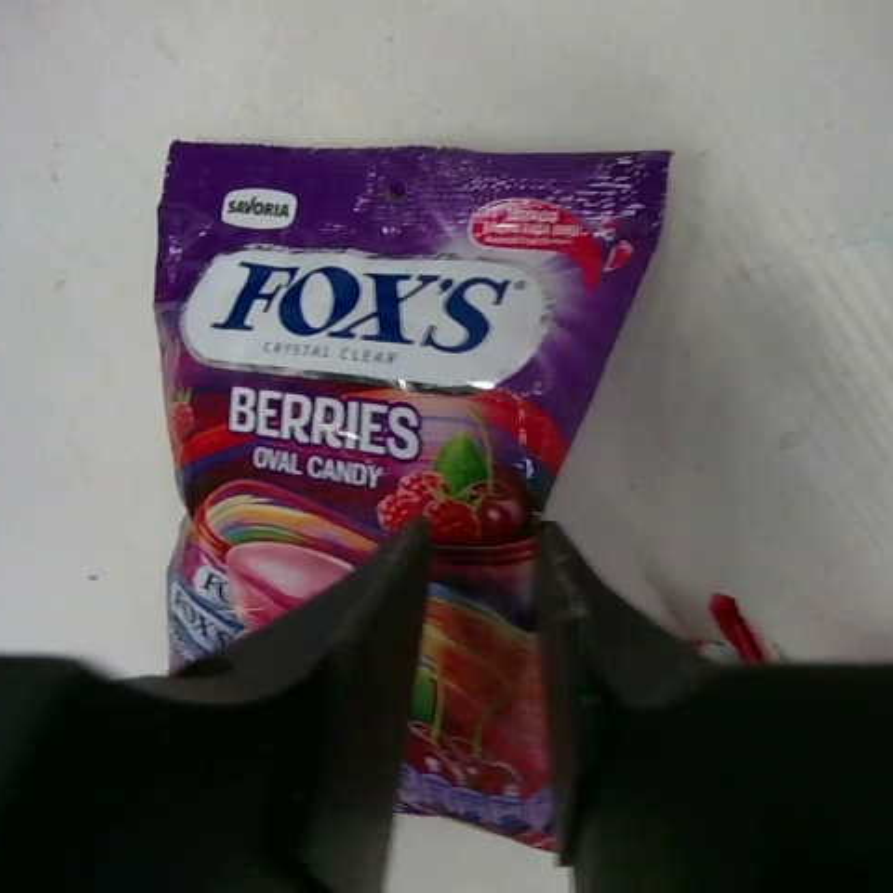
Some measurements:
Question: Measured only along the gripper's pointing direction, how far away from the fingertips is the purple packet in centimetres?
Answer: 4.1 cm

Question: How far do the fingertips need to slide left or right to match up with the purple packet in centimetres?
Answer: left: 2.1 cm

